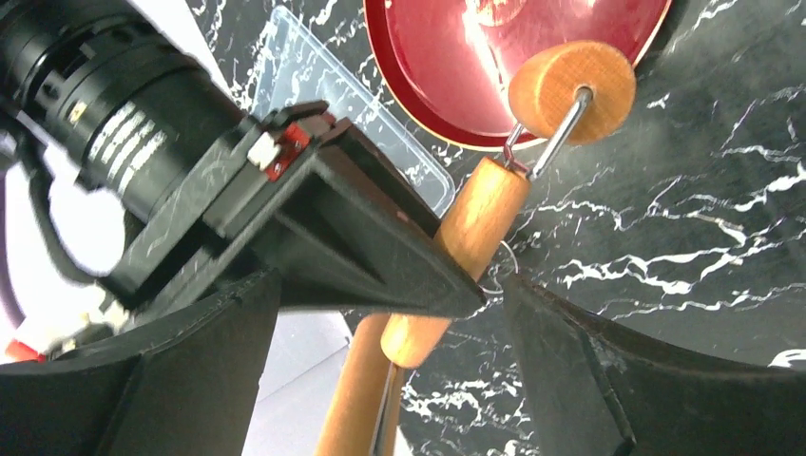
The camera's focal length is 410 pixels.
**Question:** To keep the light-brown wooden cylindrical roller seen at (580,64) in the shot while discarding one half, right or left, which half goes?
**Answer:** left

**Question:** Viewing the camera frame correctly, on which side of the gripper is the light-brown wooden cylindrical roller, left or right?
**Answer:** right

